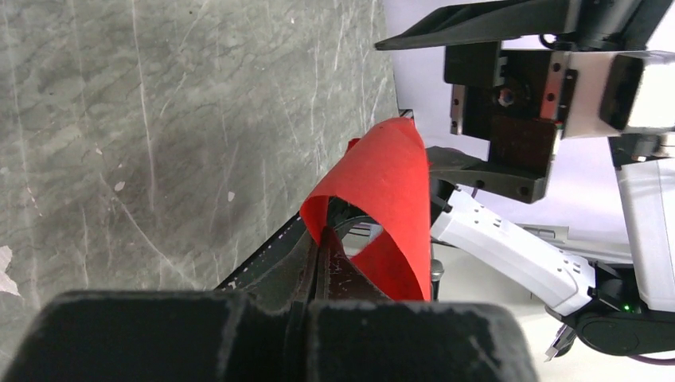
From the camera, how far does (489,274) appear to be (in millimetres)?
1047

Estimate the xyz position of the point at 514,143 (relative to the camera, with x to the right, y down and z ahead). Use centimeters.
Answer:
(13.9, -3.9, 26.7)

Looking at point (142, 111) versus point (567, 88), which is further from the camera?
point (142, 111)

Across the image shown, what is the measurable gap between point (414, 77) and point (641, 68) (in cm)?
51.4

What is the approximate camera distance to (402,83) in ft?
2.27

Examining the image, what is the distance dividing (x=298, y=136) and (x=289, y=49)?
0.333 feet

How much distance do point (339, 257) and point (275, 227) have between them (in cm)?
31.2

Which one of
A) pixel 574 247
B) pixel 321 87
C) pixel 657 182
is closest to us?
pixel 657 182

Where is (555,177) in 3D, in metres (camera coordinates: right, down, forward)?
(0.411, -0.029, 0.641)

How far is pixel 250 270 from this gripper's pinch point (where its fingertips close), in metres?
0.26

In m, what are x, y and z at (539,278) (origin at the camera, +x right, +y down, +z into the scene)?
(0.243, 0.103, 0.409)

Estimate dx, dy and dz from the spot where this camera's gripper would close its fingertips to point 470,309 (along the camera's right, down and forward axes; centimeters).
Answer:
(1.9, -0.6, -11.6)

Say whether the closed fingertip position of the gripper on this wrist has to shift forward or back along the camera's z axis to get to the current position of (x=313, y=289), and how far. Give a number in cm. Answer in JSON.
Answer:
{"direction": "back", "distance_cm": 6.7}

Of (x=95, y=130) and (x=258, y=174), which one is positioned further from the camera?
(x=258, y=174)

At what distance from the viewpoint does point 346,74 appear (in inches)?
19.99

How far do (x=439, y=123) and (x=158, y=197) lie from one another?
58.6 cm

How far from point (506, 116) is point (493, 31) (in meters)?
0.07

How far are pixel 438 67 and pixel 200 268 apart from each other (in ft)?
1.83

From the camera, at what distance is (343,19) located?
1.597 ft

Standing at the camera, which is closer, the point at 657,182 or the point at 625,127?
the point at 625,127

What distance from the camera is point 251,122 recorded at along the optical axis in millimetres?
362

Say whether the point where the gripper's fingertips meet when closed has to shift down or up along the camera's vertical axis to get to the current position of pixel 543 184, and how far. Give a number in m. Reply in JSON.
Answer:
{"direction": "up", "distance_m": 0.024}

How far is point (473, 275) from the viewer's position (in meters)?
1.08

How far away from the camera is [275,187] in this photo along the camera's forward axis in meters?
0.40

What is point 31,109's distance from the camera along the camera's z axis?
0.21 m

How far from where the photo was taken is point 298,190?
43.6 cm

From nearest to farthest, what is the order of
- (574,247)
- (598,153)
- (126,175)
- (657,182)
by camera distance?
(126,175)
(657,182)
(598,153)
(574,247)
